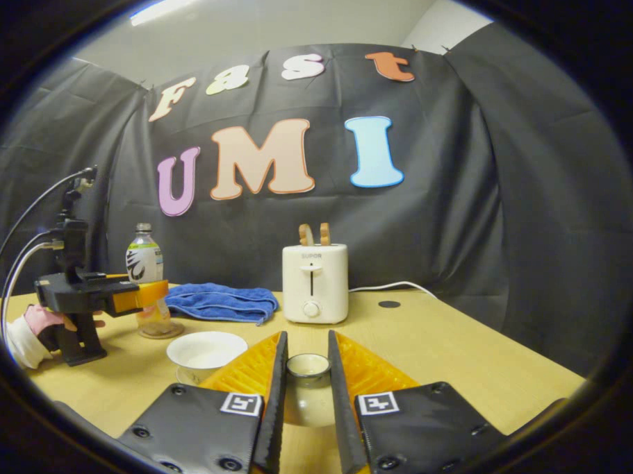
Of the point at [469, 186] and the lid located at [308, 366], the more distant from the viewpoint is the point at [469, 186].
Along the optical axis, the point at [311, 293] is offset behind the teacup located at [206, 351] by 226 mm.
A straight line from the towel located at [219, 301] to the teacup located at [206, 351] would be 291 mm long.
